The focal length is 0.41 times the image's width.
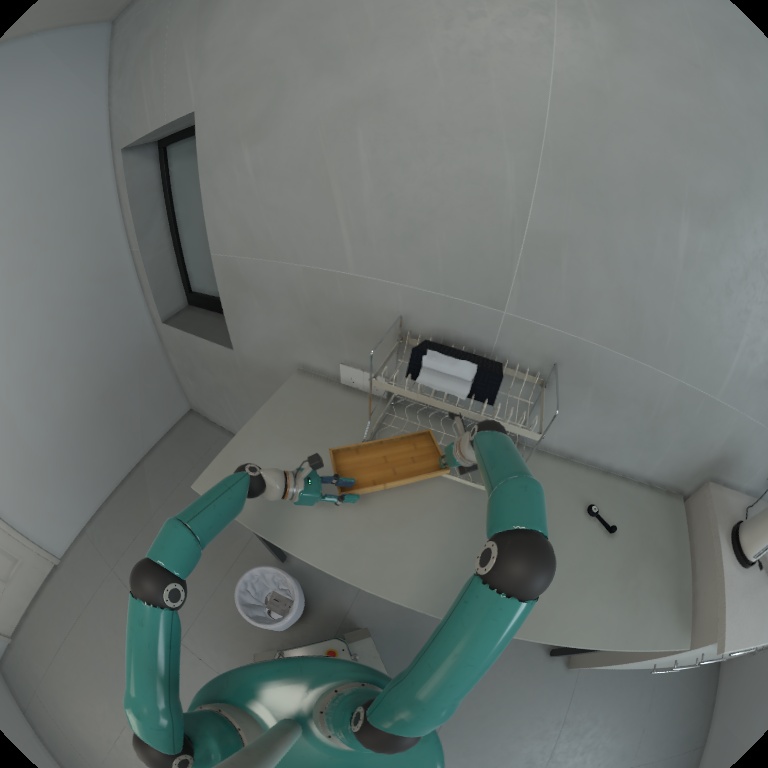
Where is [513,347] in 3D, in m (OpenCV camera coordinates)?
(0.326, -0.092, 0.736)

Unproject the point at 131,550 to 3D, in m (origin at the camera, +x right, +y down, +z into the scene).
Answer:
(-1.406, 0.927, 1.153)

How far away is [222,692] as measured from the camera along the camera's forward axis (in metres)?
0.35

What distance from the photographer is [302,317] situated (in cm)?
96.8

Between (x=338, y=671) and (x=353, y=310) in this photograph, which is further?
(x=353, y=310)

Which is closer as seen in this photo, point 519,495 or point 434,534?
point 519,495

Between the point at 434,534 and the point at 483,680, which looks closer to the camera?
the point at 434,534

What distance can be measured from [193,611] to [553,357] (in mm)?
1797

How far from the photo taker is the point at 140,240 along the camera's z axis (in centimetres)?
110.6

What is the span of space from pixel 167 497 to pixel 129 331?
98.5 cm

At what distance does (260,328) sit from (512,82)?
1.08m

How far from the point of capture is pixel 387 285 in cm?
77.7

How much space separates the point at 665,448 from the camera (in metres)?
0.68

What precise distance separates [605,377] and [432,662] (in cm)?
73.8

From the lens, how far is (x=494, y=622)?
0.793 ft

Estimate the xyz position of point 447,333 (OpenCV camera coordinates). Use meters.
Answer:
(0.166, -0.132, 0.794)

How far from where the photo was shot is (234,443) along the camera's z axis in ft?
2.81

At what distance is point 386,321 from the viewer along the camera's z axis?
84.9 cm

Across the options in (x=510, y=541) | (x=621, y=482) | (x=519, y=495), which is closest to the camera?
(x=510, y=541)

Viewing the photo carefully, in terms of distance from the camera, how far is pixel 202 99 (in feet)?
1.82

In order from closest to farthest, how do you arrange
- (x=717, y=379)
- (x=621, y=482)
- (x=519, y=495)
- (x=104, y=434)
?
1. (x=519, y=495)
2. (x=717, y=379)
3. (x=621, y=482)
4. (x=104, y=434)

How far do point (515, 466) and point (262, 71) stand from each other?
105.4 cm

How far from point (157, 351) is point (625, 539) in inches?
94.44
